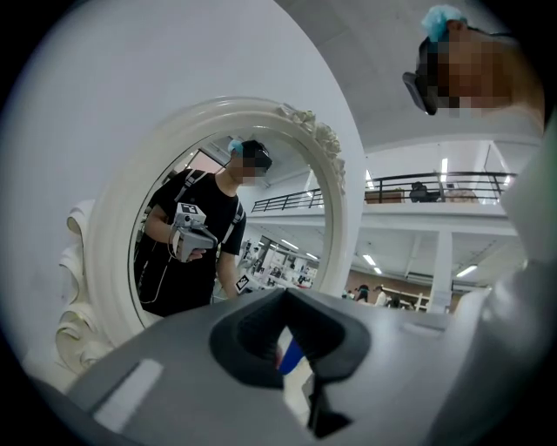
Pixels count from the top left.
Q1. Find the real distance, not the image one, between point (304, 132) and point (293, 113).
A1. 5.0 centimeters

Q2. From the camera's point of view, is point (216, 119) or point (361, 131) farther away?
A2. Point (361, 131)

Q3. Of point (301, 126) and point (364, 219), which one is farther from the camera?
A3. Point (364, 219)

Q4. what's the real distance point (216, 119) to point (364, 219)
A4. 284.0 centimeters

